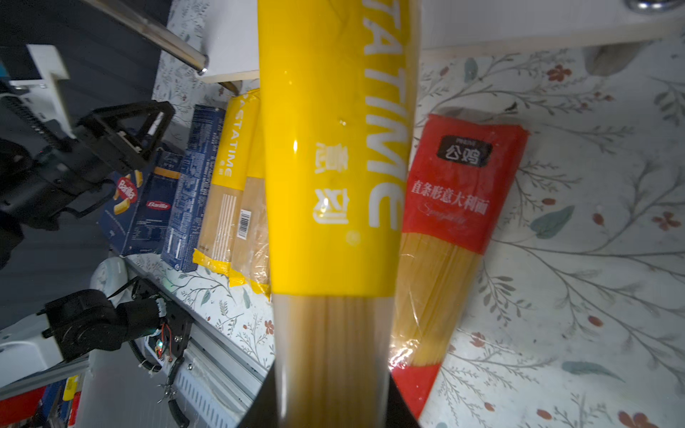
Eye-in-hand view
Query: Need to know if the spot at pixel [431, 264] is further from the camera than the spot at pixel [118, 189]. Yes or no?
Result: no
Query: What's the distance from my viewpoint to the spot at pixel [535, 288]? Tell me briefly.
Result: Depth: 7.8 inches.
Query: The spot at pixel [597, 272] nearer to the lens than the spot at pixel [227, 234]? Yes or no?
Result: yes
Query: What's the distance between the spot at pixel [431, 264] and the spot at pixel [597, 272]? Tell me briefly.
Result: 4.6 inches
Query: please estimate depth for the spot at pixel [55, 308]
Answer in a sentence.
Result: That's 14.0 inches.
Query: What is the depth value of the spot at pixel [410, 230]? Tell me briefly.
Result: Looks like 9.0 inches.
Query: dist the spot at pixel [535, 288] to the spot at pixel [118, 189]? Tell me briefly.
Result: Straight line: 26.1 inches.
